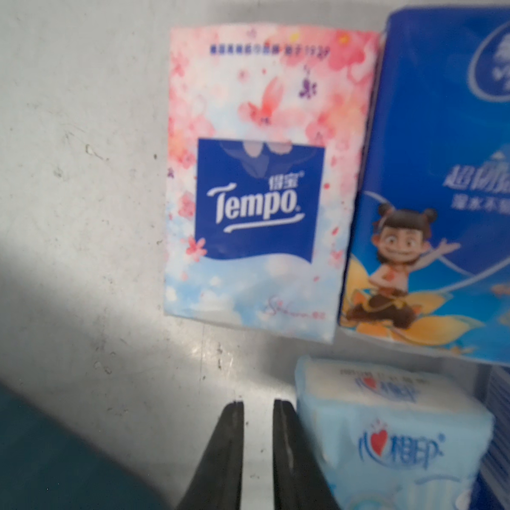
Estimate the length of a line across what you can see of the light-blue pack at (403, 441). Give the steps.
Actual size ≈ 4.6 cm
Endpoints: (306, 431), (484, 451)
Size in pixels = √((484 − 306)² + (451 − 431)²) = 179 px
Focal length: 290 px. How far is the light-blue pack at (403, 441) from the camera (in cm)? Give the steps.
Distance = focal length × actual size ÷ size in pixels = 290 × 4.6 ÷ 179 = 7.5 cm
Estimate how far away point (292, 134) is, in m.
0.070
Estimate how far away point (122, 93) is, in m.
0.102
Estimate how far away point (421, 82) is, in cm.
6.4
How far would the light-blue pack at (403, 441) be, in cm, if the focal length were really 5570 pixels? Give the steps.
Distance = focal length × actual size ÷ size in pixels = 5570 × 4.6 ÷ 179 = 143.1 cm
